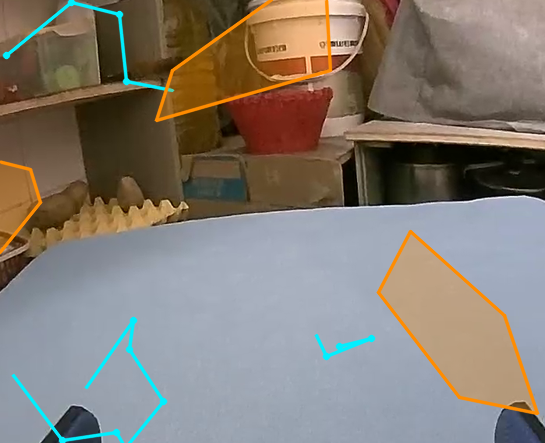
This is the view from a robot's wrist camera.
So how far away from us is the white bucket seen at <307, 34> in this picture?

Its depth is about 109 cm.

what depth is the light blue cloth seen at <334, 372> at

Looks like 31 cm.

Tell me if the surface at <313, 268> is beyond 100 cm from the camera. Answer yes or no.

no

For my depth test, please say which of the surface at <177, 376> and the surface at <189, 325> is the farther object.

The more distant is the surface at <189, 325>.

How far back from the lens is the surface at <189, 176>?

It's roughly 101 cm from the lens.

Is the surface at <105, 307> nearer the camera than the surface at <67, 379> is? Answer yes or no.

no

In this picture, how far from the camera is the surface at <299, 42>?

Maybe 110 cm.

